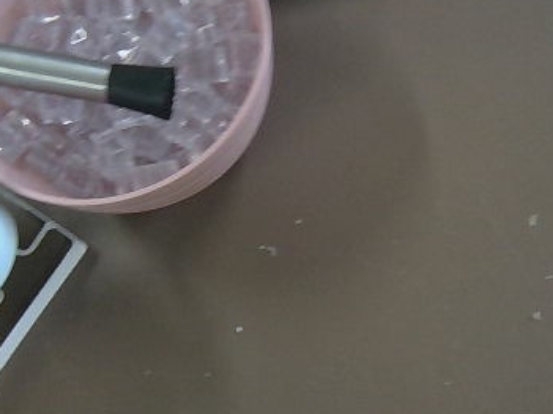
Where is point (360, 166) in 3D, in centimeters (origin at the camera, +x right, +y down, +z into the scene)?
(5.4, -2.7, 47.6)

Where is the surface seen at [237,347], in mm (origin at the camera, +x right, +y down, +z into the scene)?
(-24, 87, 455)

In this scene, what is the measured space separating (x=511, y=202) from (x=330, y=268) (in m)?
0.120

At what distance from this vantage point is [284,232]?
0.472m

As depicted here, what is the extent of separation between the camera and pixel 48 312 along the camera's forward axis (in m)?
0.489

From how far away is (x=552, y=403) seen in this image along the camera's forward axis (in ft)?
1.328

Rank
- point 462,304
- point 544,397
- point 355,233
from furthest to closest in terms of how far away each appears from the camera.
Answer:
1. point 355,233
2. point 462,304
3. point 544,397

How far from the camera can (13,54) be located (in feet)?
1.403

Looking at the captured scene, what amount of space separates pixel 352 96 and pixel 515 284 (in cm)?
16.4

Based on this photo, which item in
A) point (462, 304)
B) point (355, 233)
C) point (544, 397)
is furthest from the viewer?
point (355, 233)

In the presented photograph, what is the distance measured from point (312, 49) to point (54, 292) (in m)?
0.239

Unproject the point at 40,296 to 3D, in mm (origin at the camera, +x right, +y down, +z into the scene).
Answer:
(-152, 58, 481)

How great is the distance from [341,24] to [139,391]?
280mm

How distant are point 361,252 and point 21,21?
0.851 feet

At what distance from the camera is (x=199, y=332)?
1.519ft

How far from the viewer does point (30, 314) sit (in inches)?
18.96

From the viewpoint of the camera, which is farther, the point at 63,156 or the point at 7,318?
the point at 7,318

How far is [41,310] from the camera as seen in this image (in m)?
0.488

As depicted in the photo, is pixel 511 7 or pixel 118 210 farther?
pixel 511 7

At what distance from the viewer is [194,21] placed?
46.3 cm

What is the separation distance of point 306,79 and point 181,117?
3.86 inches

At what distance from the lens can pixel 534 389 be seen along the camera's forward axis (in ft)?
1.343

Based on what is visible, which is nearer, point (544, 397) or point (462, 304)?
point (544, 397)
